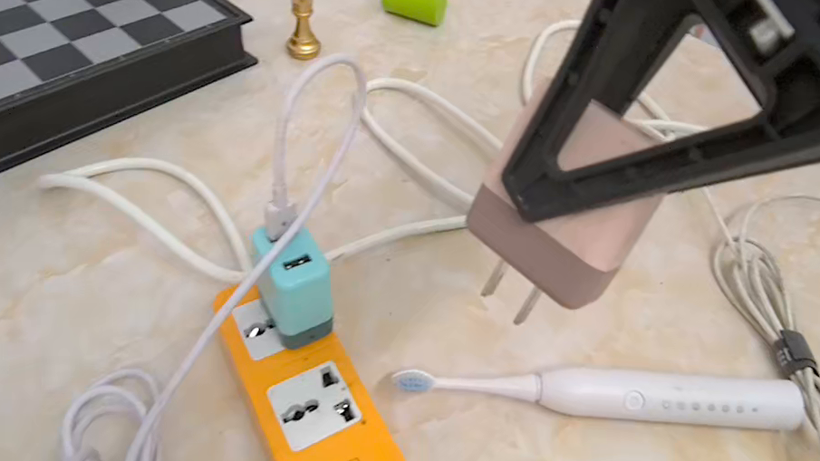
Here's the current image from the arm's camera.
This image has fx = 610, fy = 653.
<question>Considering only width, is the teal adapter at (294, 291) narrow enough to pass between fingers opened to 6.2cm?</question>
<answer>Yes</answer>
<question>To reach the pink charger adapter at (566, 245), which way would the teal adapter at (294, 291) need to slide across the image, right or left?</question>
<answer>Right</answer>
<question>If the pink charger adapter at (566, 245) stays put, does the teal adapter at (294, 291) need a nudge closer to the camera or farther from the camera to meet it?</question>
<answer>Closer</answer>
